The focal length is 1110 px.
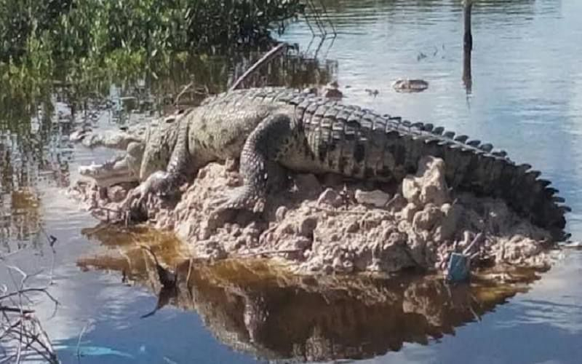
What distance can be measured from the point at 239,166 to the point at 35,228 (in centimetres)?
151

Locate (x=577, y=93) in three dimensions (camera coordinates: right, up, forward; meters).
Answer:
(3.23, 0.99, 12.48)

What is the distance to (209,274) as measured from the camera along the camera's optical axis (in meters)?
6.87

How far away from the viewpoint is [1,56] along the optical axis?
17.9m

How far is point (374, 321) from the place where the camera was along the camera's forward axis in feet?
19.6

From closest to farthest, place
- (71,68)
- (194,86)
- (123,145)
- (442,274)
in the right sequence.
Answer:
(442,274) < (123,145) < (194,86) < (71,68)

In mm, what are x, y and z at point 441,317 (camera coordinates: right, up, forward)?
(815, -728, 5996)

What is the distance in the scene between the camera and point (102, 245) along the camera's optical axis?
7617mm

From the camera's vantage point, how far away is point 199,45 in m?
19.6

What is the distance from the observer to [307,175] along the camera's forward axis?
7648mm

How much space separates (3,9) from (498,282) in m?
13.2

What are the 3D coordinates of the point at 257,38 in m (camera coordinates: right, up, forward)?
(-0.64, 2.71, 21.03)

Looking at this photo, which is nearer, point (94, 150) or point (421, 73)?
point (94, 150)

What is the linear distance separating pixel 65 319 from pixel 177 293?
75 cm

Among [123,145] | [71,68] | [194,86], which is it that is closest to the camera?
[123,145]

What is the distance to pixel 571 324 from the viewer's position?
5.73 metres

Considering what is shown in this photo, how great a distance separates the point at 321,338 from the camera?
5.75 meters

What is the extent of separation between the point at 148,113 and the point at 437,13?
40.6 feet

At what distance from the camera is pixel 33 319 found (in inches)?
162

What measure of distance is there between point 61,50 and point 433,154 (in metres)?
12.1

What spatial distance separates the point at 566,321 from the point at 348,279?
54.3 inches

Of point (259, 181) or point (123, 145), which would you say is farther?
point (123, 145)
